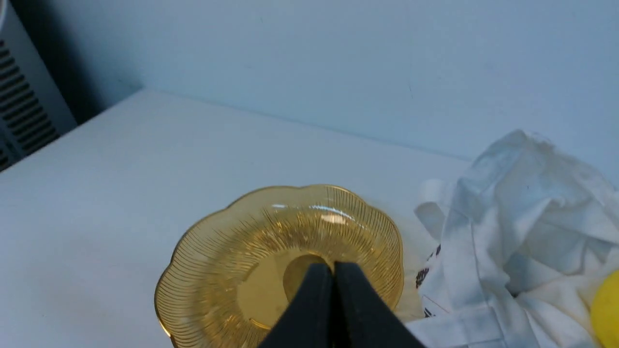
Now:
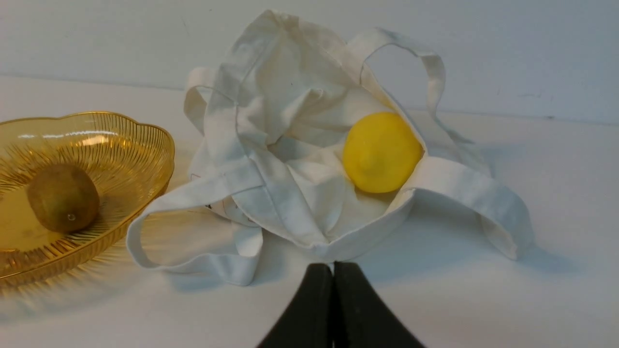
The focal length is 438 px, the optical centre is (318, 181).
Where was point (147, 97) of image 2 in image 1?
[366, 151]
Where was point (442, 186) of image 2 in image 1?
out of view
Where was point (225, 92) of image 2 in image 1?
[461, 210]
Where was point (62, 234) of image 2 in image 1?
hidden
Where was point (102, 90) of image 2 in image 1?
[326, 138]
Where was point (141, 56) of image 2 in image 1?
[365, 113]
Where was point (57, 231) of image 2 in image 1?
hidden
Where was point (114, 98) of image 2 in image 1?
[337, 150]
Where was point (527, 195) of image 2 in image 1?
out of view
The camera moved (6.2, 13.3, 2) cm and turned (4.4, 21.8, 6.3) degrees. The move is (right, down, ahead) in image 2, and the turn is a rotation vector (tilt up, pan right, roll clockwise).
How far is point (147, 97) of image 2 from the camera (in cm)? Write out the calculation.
In image 1: (366, 151)
Lens distortion: small
With the camera's turn undone = (366, 151) rotated by (-4.4, -21.8, -6.3) degrees = (195, 189)
Shift in y = 189 - 97 = 92 px
Pixels from centre = 189 - 181 = 8 px
Depth = (focal length * move down - pixels from centre * move ahead) / shift = (438 * 13.3 - 8 * 2) / 92 = (5825.4 - 16) / 92 = 5809.4 / 92 = 63.1 cm
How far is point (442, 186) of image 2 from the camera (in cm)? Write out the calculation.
In image 1: out of view, so can't triangulate
Depth by eye ~ 29.8 cm
